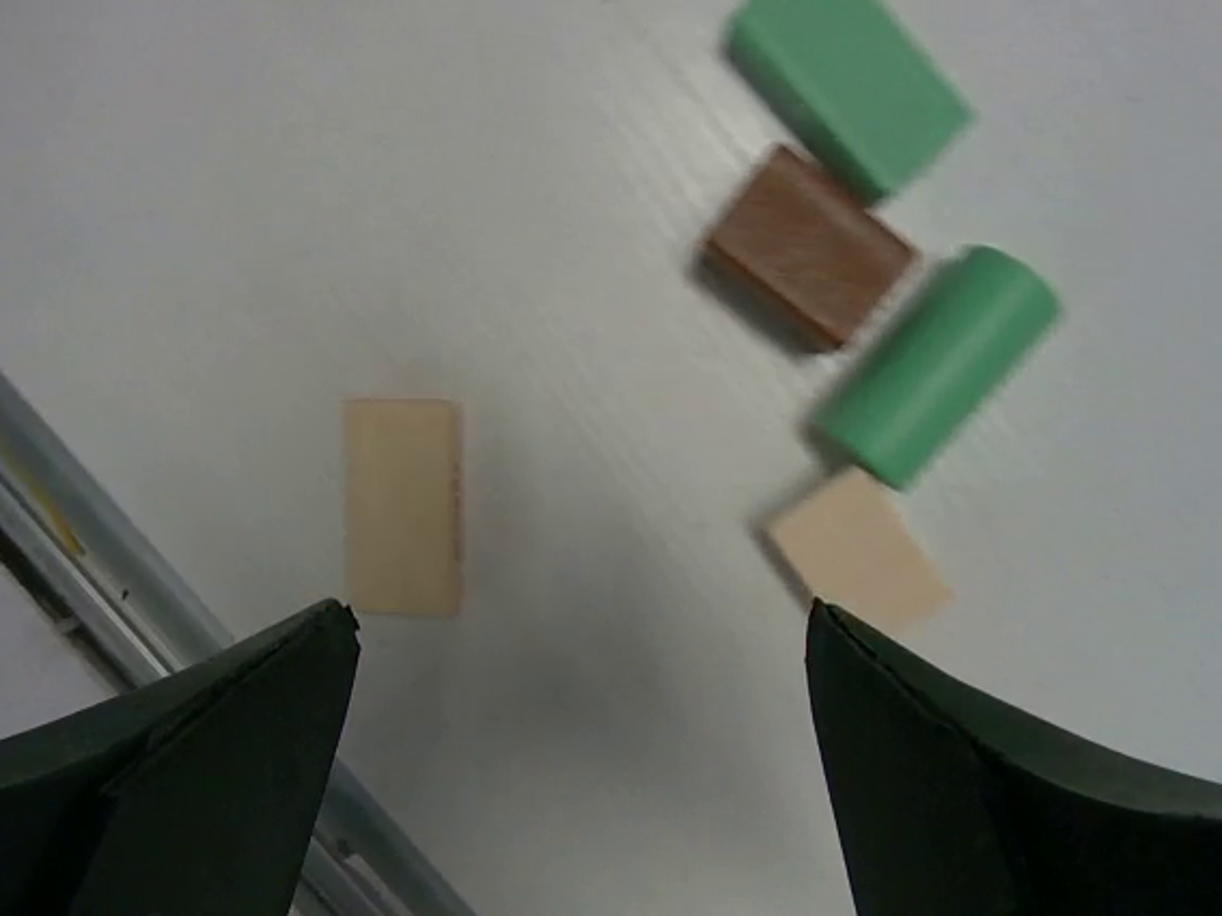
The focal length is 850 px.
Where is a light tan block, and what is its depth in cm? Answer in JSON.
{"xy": [845, 544], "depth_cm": 22.3}
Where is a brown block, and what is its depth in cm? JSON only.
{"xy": [798, 238], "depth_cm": 20.3}
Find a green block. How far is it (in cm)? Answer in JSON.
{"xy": [986, 311], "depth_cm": 20.6}
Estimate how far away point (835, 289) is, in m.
0.204
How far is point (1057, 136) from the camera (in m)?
0.222
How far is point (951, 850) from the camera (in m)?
0.086
